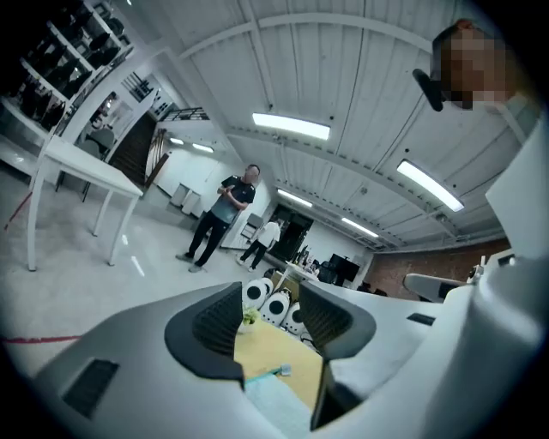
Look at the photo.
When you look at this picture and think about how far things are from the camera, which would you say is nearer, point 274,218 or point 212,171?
Point 212,171 is closest.
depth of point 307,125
Depth: 1.46 metres.
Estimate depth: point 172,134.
Around 4.11 metres.
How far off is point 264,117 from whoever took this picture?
It's about 1.64 metres away.
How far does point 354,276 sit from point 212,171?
It's about 6.66 metres.
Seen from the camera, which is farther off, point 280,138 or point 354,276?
Point 354,276 lies farther out.
